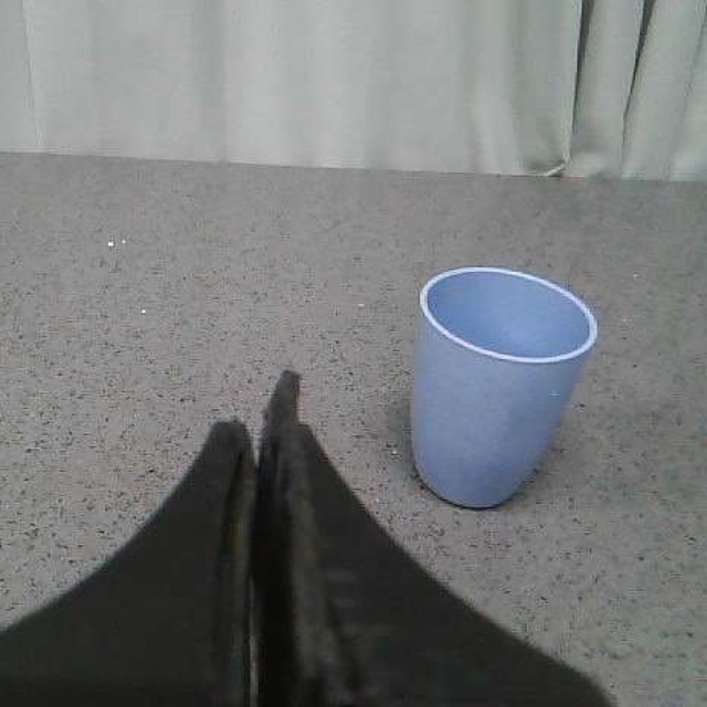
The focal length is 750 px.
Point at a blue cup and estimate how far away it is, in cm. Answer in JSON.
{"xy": [506, 339], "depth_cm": 39.2}
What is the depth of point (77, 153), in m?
0.753
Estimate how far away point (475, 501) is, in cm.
38.0
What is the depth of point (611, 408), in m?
0.457
